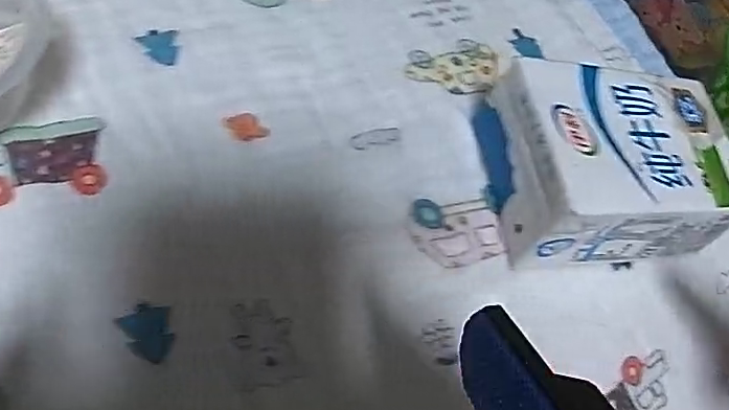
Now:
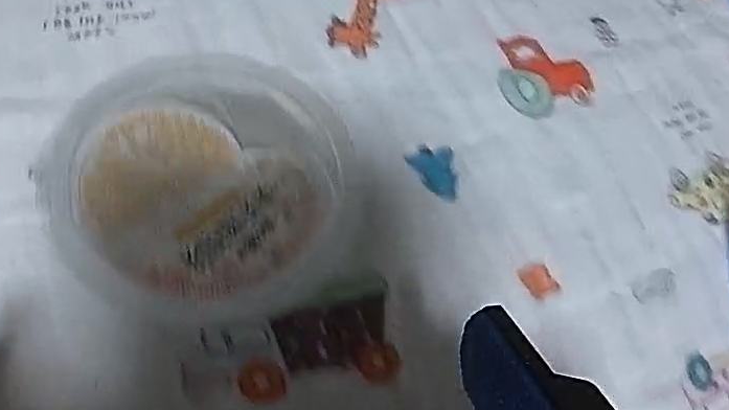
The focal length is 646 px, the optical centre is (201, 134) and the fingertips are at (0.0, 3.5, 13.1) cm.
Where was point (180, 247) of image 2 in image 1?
out of view
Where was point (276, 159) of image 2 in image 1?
[14, 30]
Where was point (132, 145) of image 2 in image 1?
out of view
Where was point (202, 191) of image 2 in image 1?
out of view
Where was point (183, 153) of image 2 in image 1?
out of view
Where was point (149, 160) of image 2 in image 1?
out of view
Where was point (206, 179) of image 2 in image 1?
out of view
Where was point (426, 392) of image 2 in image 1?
[129, 204]
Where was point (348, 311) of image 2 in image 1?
[68, 142]
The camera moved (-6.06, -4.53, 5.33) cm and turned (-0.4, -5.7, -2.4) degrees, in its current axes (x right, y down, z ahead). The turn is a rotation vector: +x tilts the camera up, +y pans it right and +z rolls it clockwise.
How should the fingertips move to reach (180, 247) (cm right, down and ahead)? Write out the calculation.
In image 1: out of view, so can't triangulate
Estimated depth ≈ 13.7 cm
Right of the camera = (x - centre x) * depth / focal length = (180 - 201) * 13.7 / 646 = -0.4 cm
Down from the camera = (y - centre y) * depth / focal length = (247 - 134) * 13.7 / 646 = 2.4 cm
From the fingertips = (right, down, depth) - fingertips = (-0.4, 2.4, 13.7) - (0.0, 3.5, 13.1) = (-0.4, -1.1, 0.6) cm
Is that point where the fingertips would close? maybe
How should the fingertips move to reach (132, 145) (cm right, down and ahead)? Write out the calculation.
In image 1: out of view, so can't triangulate
Estimated depth ≈ 15.0 cm
Right of the camera = (x - centre x) * depth / focal length = (132 - 201) * 15.0 / 646 = -1.6 cm
Down from the camera = (y - centre y) * depth / focal length = (145 - 134) * 15.0 / 646 = 0.3 cm
From the fingertips = (right, down, depth) - fingertips = (-1.6, 0.3, 15.0) - (0.0, 3.5, 13.1) = (-1.6, -3.2, 1.9) cm
Is that point where the fingertips would close? no
